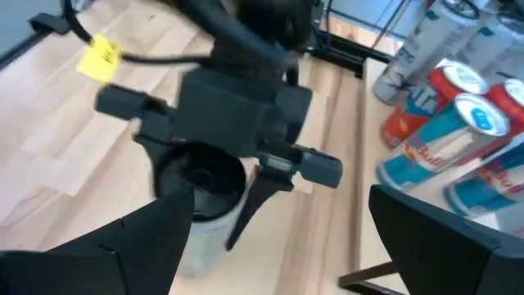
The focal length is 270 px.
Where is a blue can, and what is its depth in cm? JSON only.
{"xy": [488, 189], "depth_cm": 30.6}
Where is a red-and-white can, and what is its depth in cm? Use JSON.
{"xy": [504, 94], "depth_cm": 31.0}
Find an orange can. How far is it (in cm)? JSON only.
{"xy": [453, 80], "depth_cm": 29.5}
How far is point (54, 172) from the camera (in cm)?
31.3
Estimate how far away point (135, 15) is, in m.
0.497
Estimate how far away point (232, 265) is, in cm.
30.0
